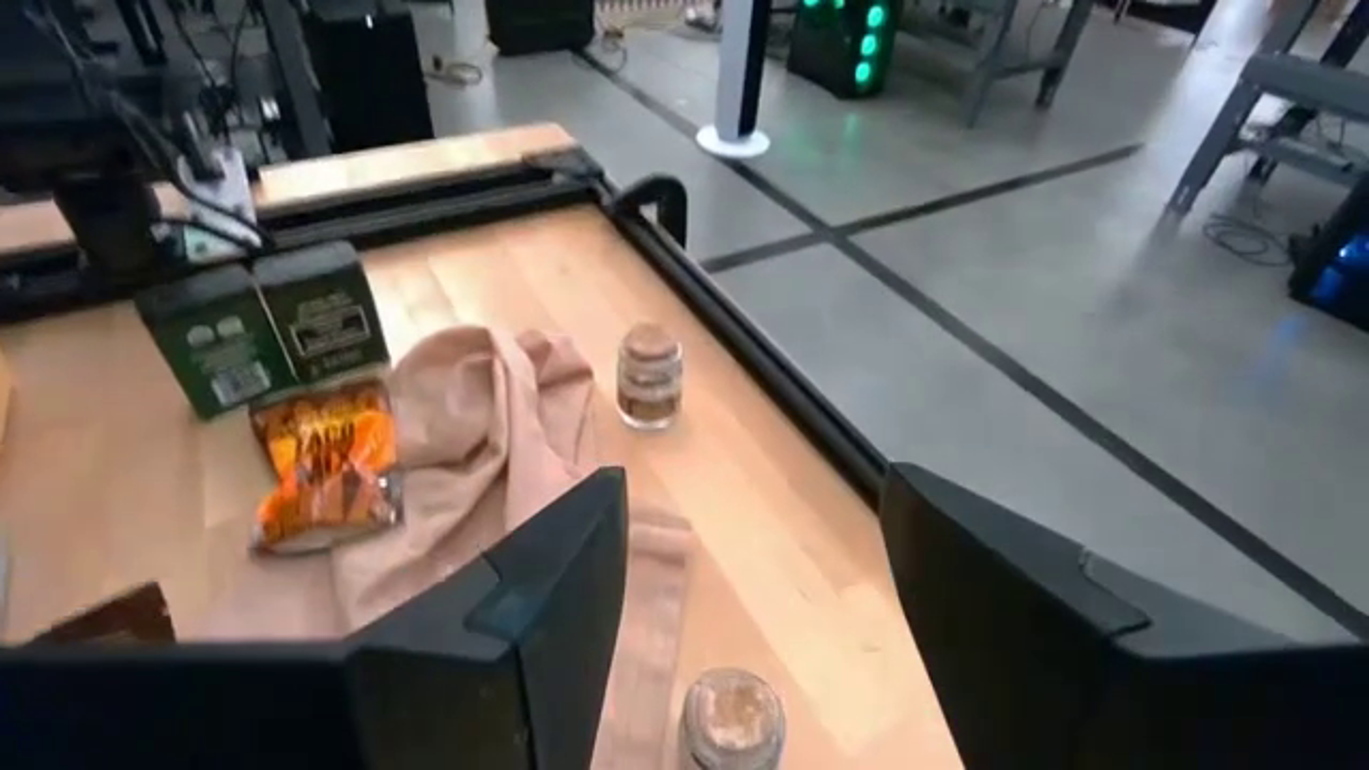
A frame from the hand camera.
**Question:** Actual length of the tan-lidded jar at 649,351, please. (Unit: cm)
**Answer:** 6.7 centimeters.

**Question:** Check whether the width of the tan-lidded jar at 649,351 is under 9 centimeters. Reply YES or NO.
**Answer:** YES.

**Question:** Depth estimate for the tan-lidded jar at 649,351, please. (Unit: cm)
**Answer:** 41.8 centimeters.

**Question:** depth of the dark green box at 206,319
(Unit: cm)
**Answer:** 39.6 centimeters.

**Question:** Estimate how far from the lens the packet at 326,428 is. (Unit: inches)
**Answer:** 16.1 inches.

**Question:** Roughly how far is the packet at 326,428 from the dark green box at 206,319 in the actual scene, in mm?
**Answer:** 90 millimeters.

